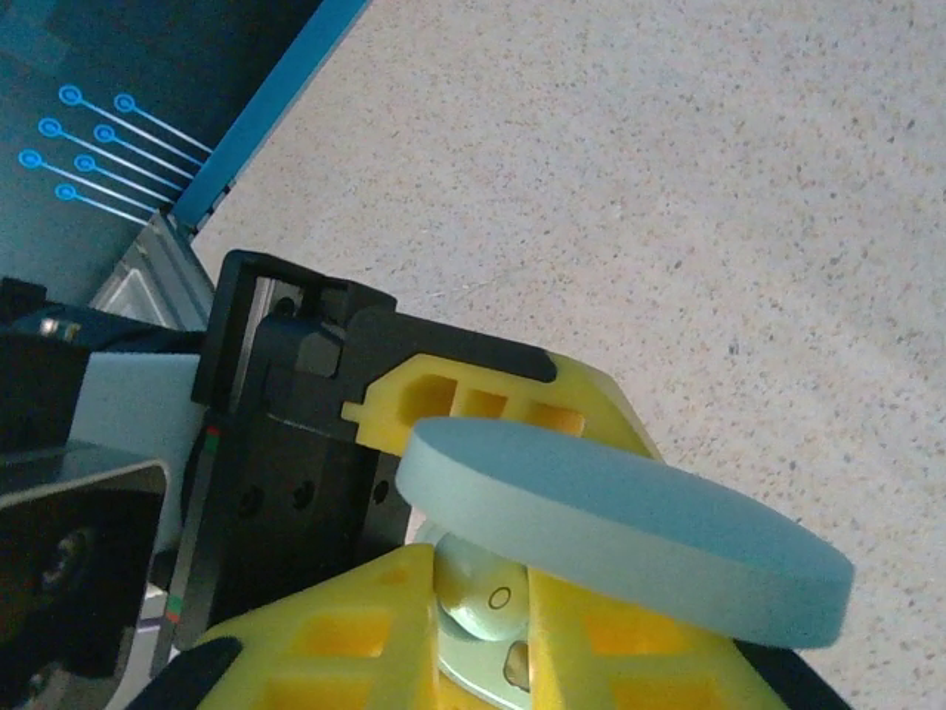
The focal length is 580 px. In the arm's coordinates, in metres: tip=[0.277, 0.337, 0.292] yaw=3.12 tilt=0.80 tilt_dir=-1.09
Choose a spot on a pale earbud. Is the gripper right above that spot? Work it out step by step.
Pale earbud: at (495, 592)
Where the gripper would land: (483, 576)
Gap right in the image ≈ 0.004 m
Gap up in the image ≈ -0.002 m
Image right, in the arm's axes = (cos(yaw), sin(yaw)) = (cos(3.12), sin(3.12)) = (-1.000, 0.022)
Image up, in the arm's axes = (-sin(yaw), cos(yaw)) = (-0.022, -1.000)
Move = gap right × image right + gap up × image up = 0.004 × (-1.000, 0.022) + (-0.002) × (-0.022, -1.000) = (-0.004, 0.002) m
Target = tip + move = (0.277, 0.337) + (-0.004, 0.002) = (0.273, 0.339) m
Length of the move = √((-0.004)² + 0.002²) = 0.004 m
Lined up (within 0.02 m)? 0.004 < 0.02, so yes
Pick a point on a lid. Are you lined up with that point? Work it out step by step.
Lid: at (636, 533)
Where the gripper would land: (483, 576)
Gap right in the image ≈ 0.030 m
Gap up in the image ≈ 0.009 m
Image right, in the arm's axes = (cos(yaw), sin(yaw)) = (cos(3.12), sin(3.12)) = (-1.000, 0.022)
Image up, in the arm's axes = (-sin(yaw), cos(yaw)) = (-0.022, -1.000)
Move = gap right × image right + gap up × image up = 0.030 × (-1.000, 0.022) + 0.009 × (-0.022, -1.000) = (-0.030, -0.008) m
Target = tip + move = (0.277, 0.337) + (-0.030, -0.008) = (0.247, 0.329) m
Length of the move = √((-0.030)² + (-0.008)²) = 0.031 m
Lined up (within 0.02 m)? 0.031 ≥ 0.02, so no
